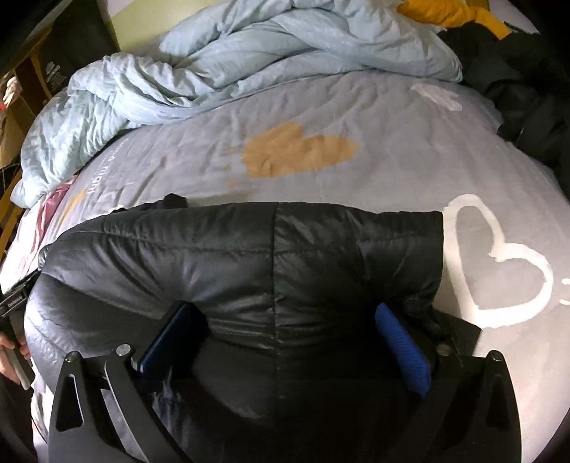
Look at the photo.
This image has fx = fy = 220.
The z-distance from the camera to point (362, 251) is 92 mm.
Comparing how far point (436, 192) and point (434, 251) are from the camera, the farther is point (436, 192).
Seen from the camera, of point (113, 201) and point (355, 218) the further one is point (113, 201).
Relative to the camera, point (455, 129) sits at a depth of 201 mm.
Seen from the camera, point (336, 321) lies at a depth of 96 mm.
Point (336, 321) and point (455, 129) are 299 mm apart.
